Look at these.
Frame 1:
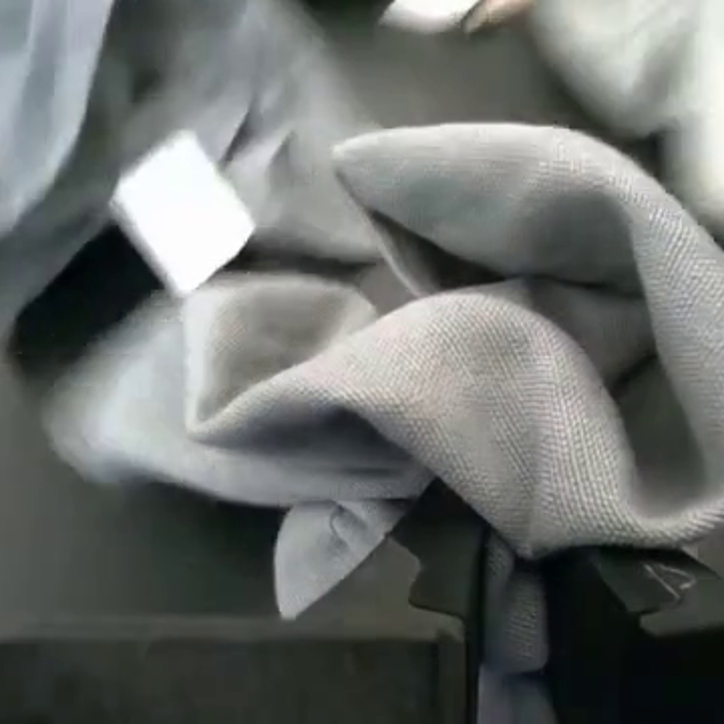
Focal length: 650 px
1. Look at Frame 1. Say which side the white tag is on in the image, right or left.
left
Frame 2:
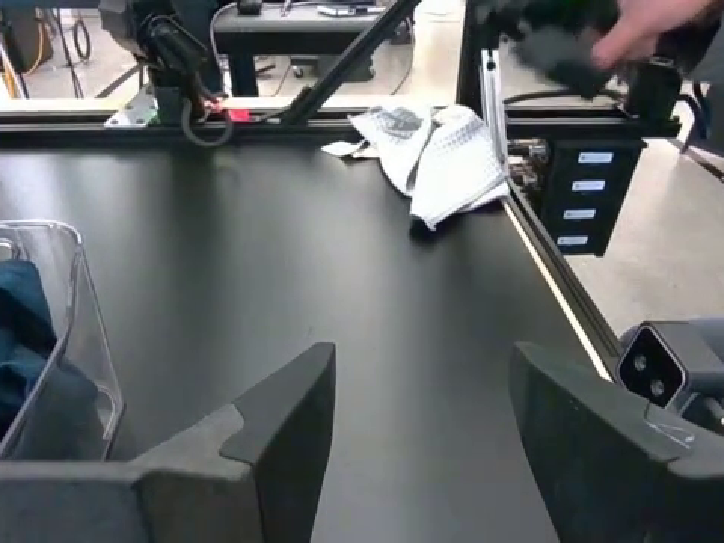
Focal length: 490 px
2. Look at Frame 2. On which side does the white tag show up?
right
